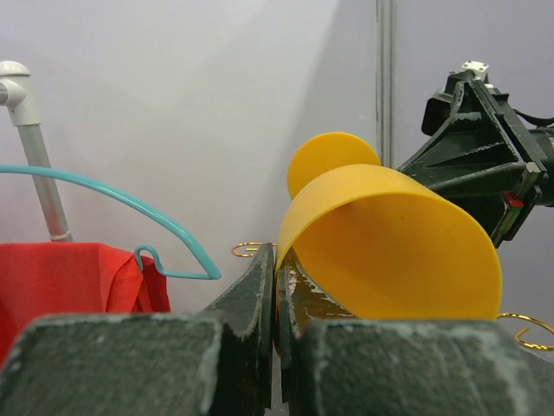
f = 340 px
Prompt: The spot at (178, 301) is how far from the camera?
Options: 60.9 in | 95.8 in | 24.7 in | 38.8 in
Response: 24.7 in

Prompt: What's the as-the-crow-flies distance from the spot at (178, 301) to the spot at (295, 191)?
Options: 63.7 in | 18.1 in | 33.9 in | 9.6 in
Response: 18.1 in

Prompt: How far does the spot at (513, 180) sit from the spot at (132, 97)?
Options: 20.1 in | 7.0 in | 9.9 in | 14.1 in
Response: 20.1 in

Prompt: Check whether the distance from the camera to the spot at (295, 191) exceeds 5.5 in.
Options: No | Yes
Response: Yes

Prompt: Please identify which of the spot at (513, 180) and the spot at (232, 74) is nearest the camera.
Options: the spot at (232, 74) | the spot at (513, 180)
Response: the spot at (513, 180)

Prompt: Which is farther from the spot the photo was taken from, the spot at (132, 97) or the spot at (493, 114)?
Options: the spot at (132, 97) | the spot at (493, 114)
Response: the spot at (132, 97)

